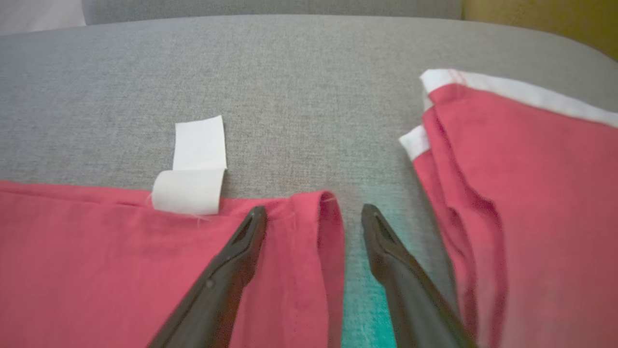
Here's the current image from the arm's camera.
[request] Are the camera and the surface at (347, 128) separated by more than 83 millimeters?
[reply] yep
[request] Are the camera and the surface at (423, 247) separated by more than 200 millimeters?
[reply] nope
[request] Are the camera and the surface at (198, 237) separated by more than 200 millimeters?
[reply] nope
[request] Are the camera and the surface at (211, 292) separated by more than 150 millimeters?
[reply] nope
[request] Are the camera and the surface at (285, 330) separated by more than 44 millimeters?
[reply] yep
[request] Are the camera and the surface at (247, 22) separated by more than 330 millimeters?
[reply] nope
